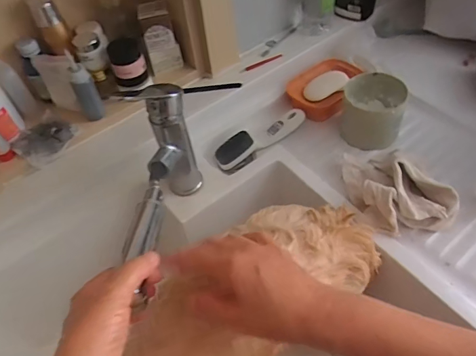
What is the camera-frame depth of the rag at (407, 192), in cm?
56.0
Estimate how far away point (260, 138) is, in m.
0.67
